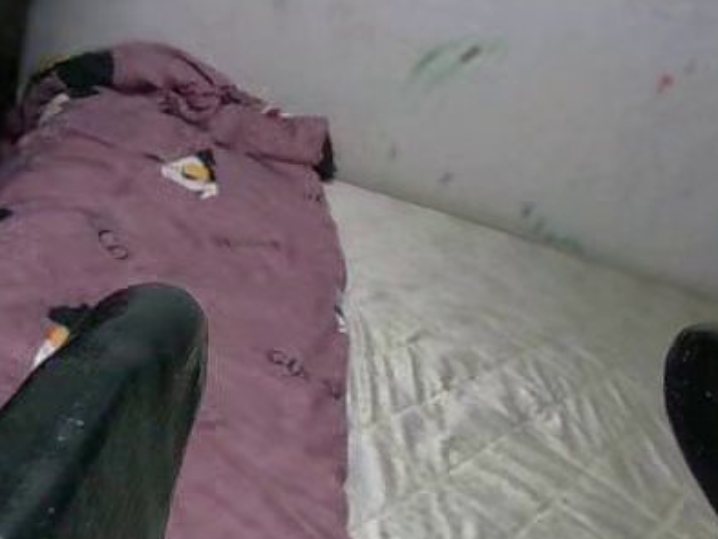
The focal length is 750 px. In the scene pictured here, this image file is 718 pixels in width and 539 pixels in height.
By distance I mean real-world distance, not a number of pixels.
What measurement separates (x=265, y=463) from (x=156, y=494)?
1.852 feet

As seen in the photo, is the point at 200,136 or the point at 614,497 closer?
the point at 614,497

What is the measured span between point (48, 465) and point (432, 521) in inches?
25.85

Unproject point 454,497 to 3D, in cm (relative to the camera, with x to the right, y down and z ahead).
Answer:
(9.3, 22.3, 71.4)

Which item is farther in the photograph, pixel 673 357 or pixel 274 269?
pixel 274 269

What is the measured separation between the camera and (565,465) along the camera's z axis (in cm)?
82.8

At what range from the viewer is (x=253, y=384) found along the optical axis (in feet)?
2.367

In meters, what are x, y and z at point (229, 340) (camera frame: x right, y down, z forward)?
(-0.134, 0.074, 0.774)

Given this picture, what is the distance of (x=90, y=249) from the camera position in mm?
836

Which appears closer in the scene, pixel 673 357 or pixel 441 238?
pixel 673 357

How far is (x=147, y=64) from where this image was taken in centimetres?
122.8

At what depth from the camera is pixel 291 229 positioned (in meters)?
1.040

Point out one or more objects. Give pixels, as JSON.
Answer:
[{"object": "marked white wall", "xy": [538, 52]}]

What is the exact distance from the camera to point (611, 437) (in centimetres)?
91.3

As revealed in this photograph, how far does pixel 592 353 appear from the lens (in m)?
1.114

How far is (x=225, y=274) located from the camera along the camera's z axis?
0.885m

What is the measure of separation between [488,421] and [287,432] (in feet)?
0.911

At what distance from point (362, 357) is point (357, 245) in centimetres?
31.2
